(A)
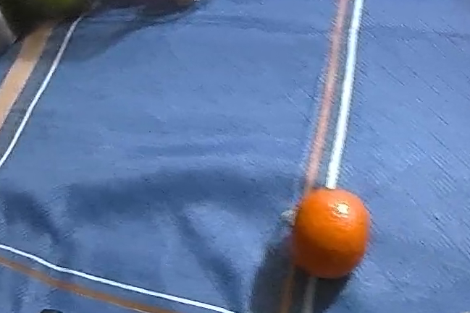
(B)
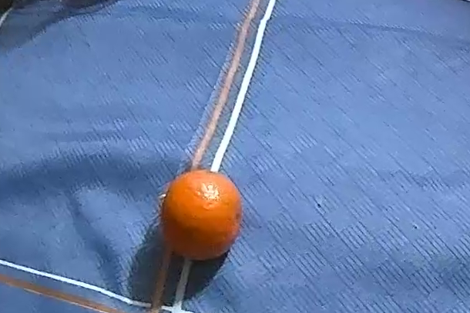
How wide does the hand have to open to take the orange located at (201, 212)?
Around 3.2 cm, I'd say.
